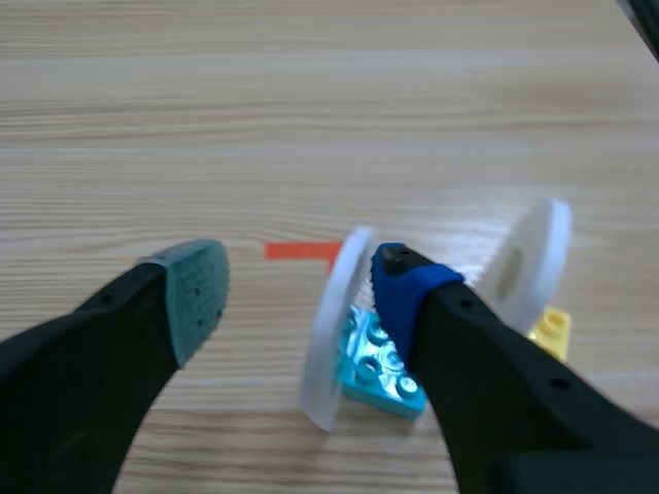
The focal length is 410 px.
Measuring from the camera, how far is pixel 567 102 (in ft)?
0.86

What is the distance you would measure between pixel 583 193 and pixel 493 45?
13.9 cm

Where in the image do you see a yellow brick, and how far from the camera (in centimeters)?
[548, 326], 16.2 centimeters

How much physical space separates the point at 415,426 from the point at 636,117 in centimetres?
24.1

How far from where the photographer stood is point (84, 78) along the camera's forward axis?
0.28m

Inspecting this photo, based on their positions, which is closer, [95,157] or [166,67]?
[95,157]

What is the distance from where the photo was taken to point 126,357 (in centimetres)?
9.5

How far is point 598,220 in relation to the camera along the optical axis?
0.703ft

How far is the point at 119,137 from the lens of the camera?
250 mm

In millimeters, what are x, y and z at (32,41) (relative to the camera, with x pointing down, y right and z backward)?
(-155, -231, -303)

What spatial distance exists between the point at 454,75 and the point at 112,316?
26.5 centimetres

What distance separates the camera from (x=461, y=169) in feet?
0.77

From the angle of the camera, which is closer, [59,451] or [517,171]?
[59,451]

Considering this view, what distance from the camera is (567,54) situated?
0.944ft

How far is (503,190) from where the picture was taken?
0.23m

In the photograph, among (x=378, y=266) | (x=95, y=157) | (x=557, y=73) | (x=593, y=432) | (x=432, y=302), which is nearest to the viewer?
(x=593, y=432)

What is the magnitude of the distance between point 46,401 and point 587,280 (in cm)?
21.6

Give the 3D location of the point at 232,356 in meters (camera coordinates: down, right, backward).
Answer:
(0.050, -0.046, -0.180)

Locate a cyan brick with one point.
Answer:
(375, 361)
